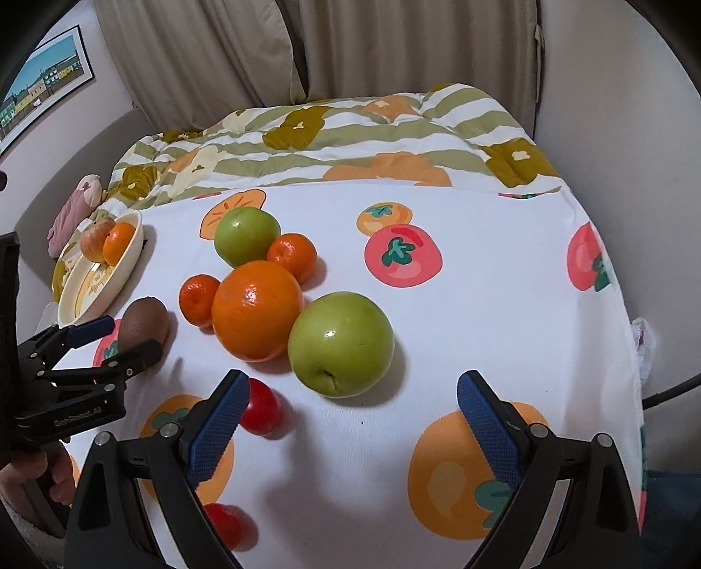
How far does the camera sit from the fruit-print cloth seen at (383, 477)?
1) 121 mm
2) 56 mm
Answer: 1
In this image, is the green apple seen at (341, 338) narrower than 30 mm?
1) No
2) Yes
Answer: 1
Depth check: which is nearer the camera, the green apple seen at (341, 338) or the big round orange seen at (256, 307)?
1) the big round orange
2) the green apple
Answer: 2
